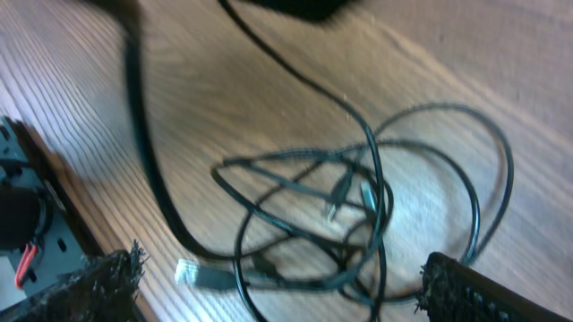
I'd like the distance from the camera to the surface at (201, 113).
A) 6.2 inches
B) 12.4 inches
B) 12.4 inches
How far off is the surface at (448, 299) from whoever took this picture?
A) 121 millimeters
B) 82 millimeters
B) 82 millimeters
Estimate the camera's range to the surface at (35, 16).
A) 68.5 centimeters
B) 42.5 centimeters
B) 42.5 centimeters
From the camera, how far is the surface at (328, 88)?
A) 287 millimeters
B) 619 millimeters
A) 287 millimeters
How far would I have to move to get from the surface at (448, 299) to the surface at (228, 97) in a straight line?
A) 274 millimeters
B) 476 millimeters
A) 274 millimeters
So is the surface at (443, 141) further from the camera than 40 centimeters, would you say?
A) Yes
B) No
B) No
